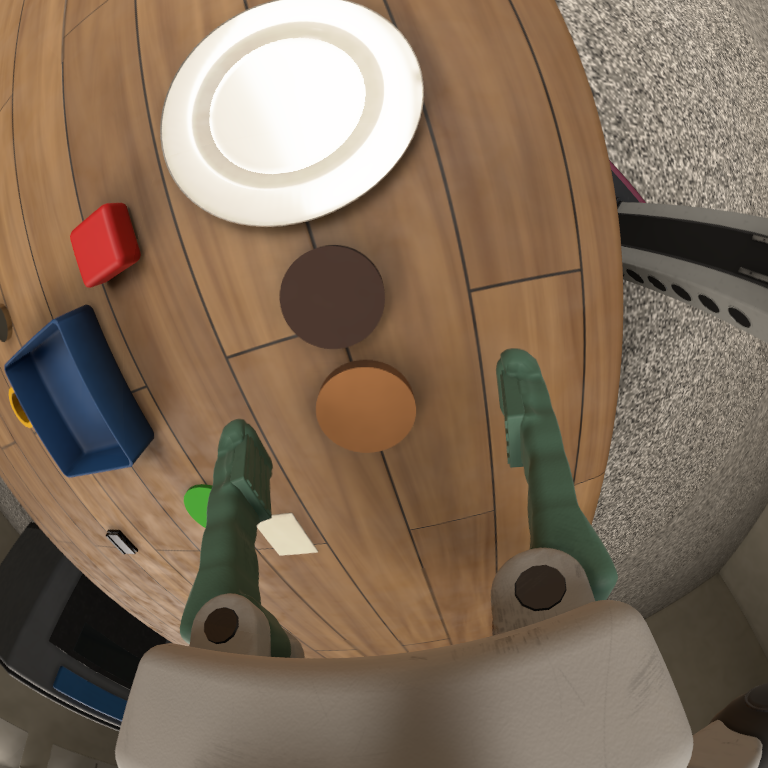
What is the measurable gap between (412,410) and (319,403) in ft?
0.218

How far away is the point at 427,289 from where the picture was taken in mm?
211

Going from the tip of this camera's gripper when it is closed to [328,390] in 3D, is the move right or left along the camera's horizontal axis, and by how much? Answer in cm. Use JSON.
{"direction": "left", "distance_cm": 3.5}

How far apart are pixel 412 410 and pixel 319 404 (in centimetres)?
6.6

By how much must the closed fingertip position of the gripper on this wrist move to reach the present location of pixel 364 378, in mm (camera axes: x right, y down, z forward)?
(-10, -16, 89)

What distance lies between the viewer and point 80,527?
13.68 inches

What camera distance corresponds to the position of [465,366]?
0.236m

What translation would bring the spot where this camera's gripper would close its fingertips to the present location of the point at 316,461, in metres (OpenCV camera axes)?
(-0.054, 0.053, 0.138)

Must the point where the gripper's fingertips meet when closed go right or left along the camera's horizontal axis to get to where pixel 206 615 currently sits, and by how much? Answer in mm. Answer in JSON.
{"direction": "left", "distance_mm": 36}

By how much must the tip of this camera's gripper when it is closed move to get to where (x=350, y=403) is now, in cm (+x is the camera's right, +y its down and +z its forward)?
(-2.0, 0.1, 9.8)

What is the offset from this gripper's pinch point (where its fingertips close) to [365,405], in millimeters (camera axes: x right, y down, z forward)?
(-9, 3, 99)

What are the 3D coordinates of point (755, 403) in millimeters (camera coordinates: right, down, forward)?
(2763, 145, 1345)

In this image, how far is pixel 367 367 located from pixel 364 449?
69 mm

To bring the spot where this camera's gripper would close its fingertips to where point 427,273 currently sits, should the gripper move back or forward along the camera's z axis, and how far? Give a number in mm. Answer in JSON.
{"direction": "forward", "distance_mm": 70}

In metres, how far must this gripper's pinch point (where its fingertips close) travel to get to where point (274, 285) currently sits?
0.126

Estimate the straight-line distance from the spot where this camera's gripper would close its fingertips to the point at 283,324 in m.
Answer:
0.119

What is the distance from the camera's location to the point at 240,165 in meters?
0.163

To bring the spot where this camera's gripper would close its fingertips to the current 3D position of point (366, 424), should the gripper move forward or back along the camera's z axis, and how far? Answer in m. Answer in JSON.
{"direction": "forward", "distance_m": 0.106}

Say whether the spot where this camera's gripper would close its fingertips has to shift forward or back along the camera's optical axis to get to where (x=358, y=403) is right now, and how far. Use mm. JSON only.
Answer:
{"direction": "forward", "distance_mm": 98}

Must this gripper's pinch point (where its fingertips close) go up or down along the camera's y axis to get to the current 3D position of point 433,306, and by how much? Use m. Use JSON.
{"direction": "up", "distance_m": 0.064}
